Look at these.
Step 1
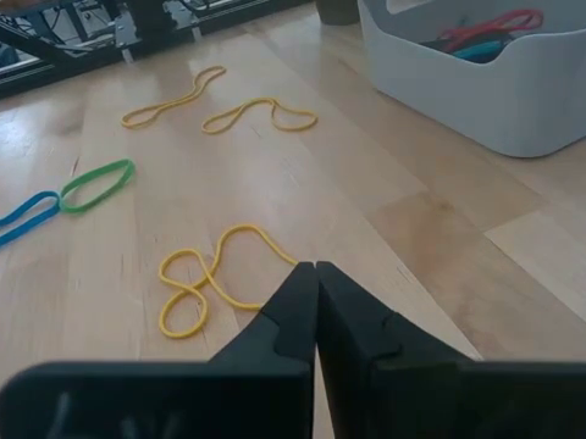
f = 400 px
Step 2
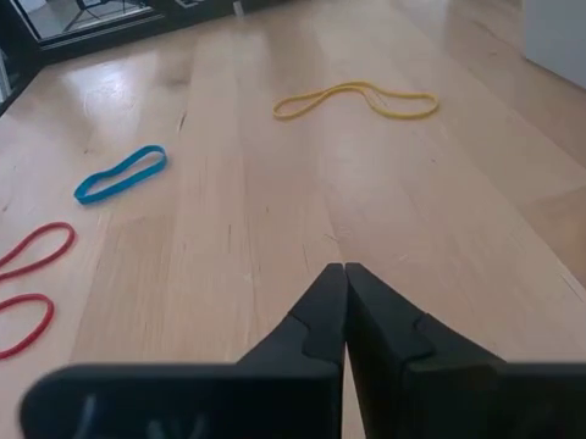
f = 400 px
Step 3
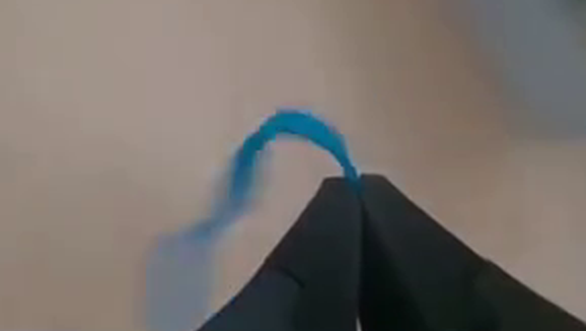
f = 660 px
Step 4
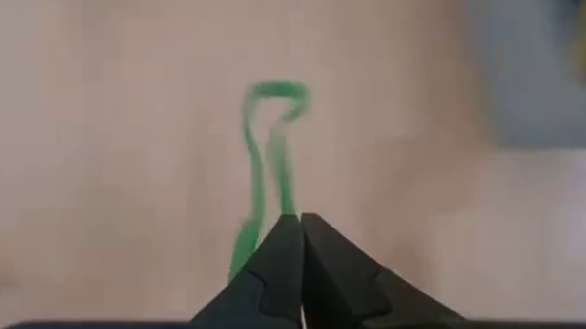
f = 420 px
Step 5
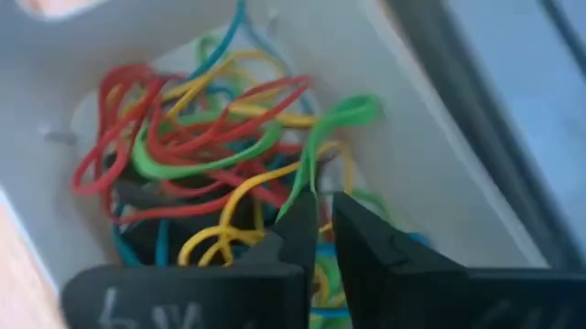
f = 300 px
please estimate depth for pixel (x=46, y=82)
13.2 cm.

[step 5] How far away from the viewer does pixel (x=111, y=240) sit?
13.5 cm.

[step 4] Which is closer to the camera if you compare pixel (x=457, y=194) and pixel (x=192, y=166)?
Pixel (x=192, y=166).

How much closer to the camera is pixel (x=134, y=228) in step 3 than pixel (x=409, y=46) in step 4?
5.5 cm.

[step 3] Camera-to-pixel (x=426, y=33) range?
24.1 cm.

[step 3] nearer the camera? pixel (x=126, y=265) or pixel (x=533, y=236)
Pixel (x=126, y=265).

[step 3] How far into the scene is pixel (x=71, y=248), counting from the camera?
20.7 cm.

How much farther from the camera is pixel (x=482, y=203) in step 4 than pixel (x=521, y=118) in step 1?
4.0 cm.

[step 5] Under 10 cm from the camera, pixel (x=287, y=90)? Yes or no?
No.

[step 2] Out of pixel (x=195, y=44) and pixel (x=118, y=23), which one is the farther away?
Pixel (x=118, y=23).

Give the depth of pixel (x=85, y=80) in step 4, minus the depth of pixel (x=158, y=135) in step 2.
-15.5 cm.

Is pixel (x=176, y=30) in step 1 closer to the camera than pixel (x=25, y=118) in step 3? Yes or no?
No.

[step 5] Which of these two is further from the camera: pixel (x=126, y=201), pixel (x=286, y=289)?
Pixel (x=126, y=201).

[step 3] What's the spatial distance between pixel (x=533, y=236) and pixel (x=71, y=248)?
16.3 cm.

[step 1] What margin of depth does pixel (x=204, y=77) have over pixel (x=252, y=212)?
20.8 cm.

